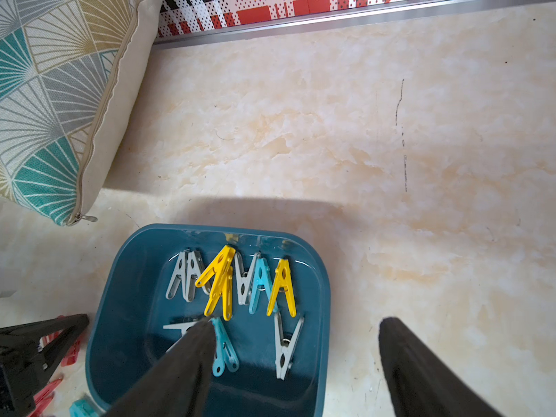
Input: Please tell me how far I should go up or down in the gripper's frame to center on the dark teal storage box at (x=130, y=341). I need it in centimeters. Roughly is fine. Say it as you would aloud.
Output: Sixteen centimetres down
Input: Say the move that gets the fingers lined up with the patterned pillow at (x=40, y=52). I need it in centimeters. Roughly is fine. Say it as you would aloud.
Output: Thirty-one centimetres to the left; twelve centimetres up
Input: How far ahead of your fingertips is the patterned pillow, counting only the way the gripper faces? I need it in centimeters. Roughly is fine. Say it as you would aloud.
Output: Twenty-seven centimetres
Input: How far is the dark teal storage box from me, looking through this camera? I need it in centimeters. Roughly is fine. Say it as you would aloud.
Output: Twenty-seven centimetres
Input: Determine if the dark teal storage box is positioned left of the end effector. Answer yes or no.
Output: Yes
